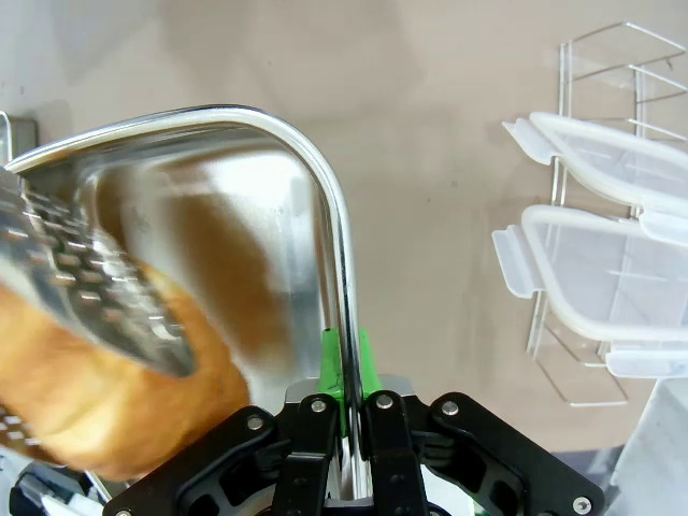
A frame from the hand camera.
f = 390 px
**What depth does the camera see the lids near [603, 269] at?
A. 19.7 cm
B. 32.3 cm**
B.

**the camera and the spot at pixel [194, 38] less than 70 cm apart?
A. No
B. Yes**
B.

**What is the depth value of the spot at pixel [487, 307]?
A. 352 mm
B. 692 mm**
A.

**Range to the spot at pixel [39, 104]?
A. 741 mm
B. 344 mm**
B.

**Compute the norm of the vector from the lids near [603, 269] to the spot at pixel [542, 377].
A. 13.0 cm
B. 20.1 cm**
A.

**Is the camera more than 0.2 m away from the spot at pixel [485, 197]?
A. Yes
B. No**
A.

